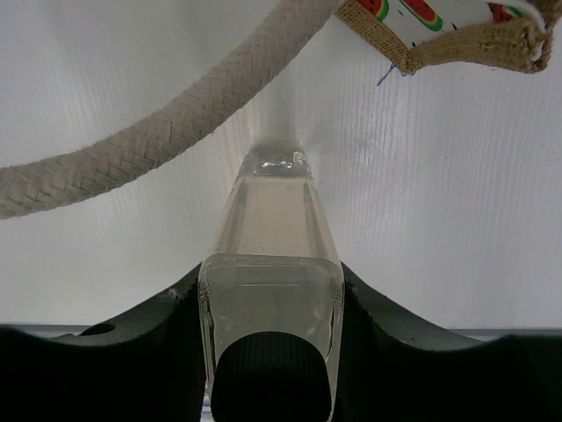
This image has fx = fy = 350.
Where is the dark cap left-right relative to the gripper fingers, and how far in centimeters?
It comes to 0.2 centimeters right.
